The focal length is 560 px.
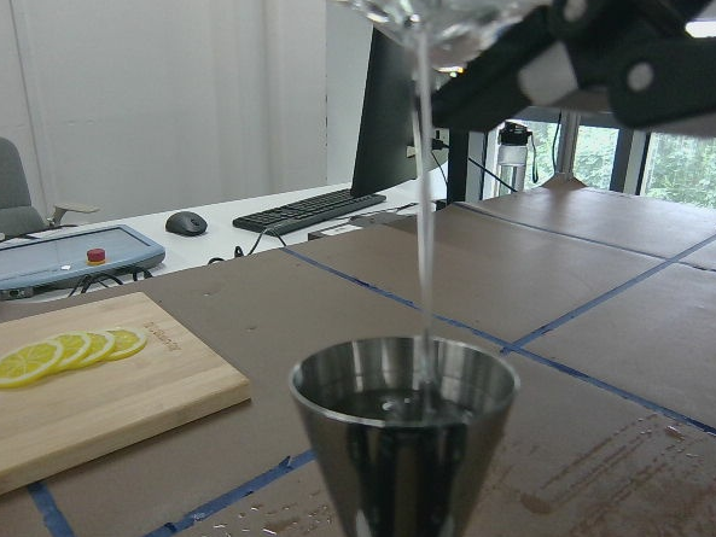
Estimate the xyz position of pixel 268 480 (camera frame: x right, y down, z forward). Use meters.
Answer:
(-0.058, 0.138, 0.364)

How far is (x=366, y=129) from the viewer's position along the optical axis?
3.117 ft

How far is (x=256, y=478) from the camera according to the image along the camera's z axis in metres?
0.36

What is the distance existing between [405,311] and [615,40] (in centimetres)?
51.2

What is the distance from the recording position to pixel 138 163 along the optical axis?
2598 millimetres

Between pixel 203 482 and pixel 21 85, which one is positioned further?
pixel 21 85

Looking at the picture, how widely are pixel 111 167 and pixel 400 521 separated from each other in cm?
270.0

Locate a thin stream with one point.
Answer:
[424,222]

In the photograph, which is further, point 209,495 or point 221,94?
point 221,94

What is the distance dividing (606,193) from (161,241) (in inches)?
37.88

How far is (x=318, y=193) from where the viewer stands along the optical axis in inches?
62.74

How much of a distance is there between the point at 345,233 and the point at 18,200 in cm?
157.3

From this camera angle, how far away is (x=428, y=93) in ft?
0.45

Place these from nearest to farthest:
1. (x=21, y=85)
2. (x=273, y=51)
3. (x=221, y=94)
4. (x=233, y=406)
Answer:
1. (x=233, y=406)
2. (x=21, y=85)
3. (x=273, y=51)
4. (x=221, y=94)

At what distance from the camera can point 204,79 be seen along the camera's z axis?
271.0 cm

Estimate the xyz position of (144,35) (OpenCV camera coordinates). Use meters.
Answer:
(-0.937, -1.023, 2.467)

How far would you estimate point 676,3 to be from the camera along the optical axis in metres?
0.11

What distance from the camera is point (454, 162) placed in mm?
1170
